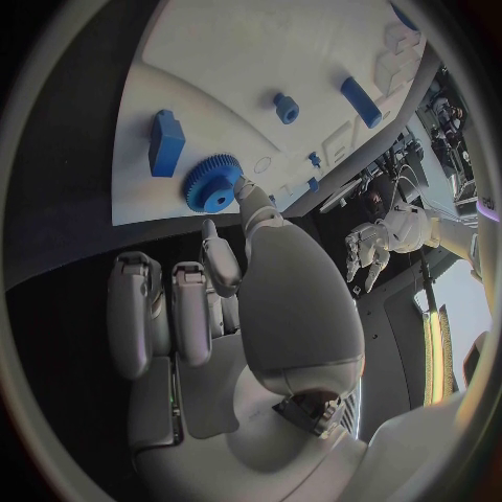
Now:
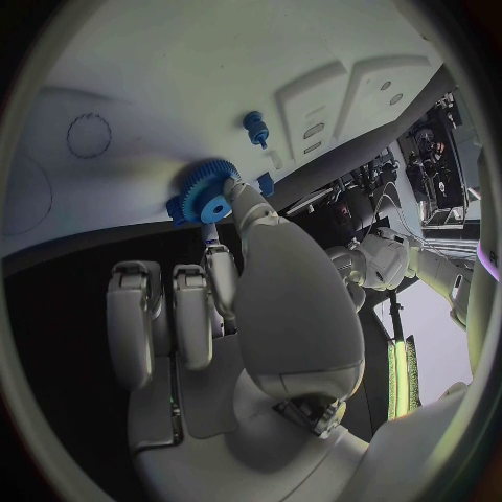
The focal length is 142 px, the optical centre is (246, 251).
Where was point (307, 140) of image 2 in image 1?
[336, 156]
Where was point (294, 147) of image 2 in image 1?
[329, 161]
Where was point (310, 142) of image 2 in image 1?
[337, 156]
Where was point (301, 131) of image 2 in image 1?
[333, 153]
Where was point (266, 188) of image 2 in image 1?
[313, 187]
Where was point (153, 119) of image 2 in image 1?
[281, 160]
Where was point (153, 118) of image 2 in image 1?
[282, 159]
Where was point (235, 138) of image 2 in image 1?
[303, 163]
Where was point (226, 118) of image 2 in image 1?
[303, 156]
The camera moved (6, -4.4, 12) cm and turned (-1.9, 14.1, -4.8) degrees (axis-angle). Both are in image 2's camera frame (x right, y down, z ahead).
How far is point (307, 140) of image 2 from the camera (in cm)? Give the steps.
In image 1: (336, 156)
Lens distortion: too large to triangulate
Estimated depth ~ 12.9 cm
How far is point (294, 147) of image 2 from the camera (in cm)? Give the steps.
In image 1: (329, 161)
Lens distortion: too large to triangulate
Estimated depth ~ 13.6 cm
